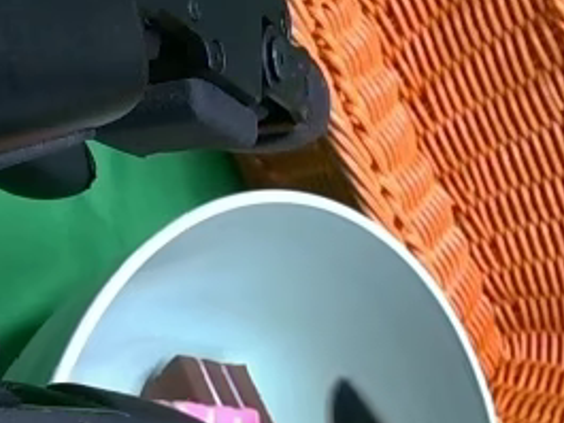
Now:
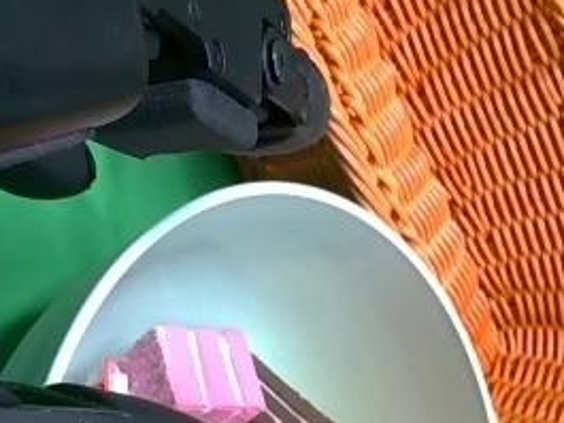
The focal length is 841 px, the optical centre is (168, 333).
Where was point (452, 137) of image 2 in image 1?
[455, 142]
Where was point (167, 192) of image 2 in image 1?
[170, 197]
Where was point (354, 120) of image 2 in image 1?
[357, 127]
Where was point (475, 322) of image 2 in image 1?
[479, 327]
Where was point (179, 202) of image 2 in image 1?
[183, 209]
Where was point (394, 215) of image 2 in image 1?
[398, 222]
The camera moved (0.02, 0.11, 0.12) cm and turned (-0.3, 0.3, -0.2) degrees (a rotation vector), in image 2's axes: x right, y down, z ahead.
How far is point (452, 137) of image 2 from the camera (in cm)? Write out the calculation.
In image 1: (455, 142)
Lens distortion: small
Without the rotation = (455, 142) rotated by (0.3, -0.3, 0.2) degrees = (451, 139)
Disparity in y = 139 - 137 = 2 px, too small to triangulate
Estimated depth: about 43.3 cm
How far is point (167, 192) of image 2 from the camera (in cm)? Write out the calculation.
In image 1: (170, 197)
Lens distortion: small
Without the rotation = (170, 197) rotated by (0.3, -0.3, 0.2) degrees = (166, 192)
Disparity in x = 166 - 167 = -1 px, too small to triangulate
Estimated depth: about 34.4 cm
